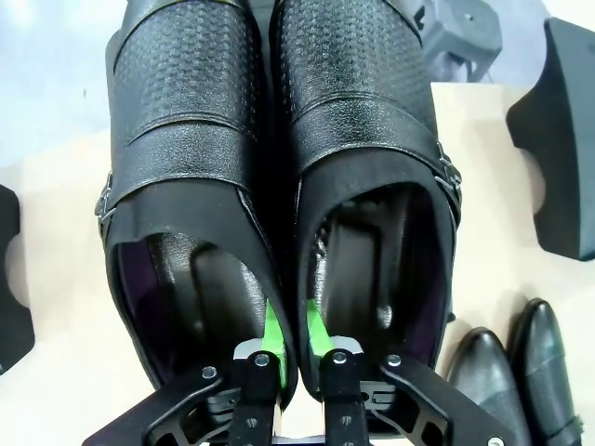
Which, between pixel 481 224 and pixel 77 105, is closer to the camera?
pixel 481 224

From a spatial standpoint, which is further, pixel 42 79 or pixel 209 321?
pixel 42 79

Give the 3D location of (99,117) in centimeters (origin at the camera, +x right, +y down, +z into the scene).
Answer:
(-78.2, -43.7, 112.4)

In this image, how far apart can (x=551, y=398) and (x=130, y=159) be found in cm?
38.5

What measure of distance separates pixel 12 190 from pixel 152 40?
0.297 m

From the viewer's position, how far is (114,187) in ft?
0.342

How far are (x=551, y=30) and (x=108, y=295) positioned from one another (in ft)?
1.632

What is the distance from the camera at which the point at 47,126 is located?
109.8 cm

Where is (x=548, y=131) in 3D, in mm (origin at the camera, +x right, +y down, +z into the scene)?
(259, -99, 267)

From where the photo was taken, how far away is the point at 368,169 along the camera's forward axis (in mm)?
104

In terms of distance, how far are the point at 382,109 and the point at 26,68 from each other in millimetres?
1831

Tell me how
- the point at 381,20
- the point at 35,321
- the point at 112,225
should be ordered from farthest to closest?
the point at 35,321, the point at 381,20, the point at 112,225

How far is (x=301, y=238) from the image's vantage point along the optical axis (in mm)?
109

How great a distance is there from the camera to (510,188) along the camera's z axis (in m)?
0.317

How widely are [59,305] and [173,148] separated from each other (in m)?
0.269

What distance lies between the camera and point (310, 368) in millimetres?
111

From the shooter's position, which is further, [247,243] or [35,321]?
[35,321]

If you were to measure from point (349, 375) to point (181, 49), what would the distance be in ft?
0.436

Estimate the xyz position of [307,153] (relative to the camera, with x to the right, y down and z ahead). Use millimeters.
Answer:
(4, -25, 113)

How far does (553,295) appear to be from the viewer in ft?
1.007

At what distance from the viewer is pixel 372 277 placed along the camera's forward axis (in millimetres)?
142

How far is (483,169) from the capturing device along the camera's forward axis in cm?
31.7

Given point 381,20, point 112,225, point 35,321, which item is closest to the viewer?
point 112,225
